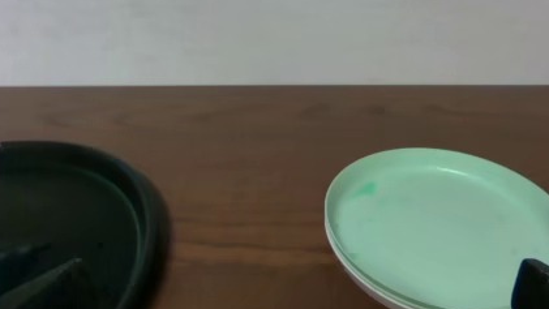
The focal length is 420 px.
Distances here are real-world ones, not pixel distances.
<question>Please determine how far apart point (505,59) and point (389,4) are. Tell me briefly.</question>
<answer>Just about 18.7 centimeters.</answer>
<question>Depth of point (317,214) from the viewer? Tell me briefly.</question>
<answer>About 37.5 centimeters.</answer>
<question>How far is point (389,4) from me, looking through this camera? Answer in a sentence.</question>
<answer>It's roughly 54.5 centimeters from the lens.</answer>
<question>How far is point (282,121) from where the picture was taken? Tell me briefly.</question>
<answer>52.5 centimeters, roughly.</answer>
